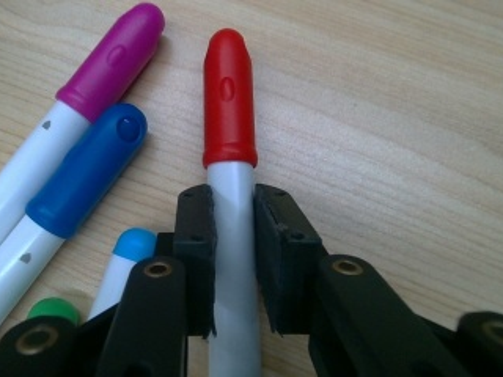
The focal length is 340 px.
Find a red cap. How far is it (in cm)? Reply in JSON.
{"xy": [228, 102], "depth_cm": 9.1}
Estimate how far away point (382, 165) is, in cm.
11.7
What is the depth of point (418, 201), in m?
0.114
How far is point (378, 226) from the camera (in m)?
0.113
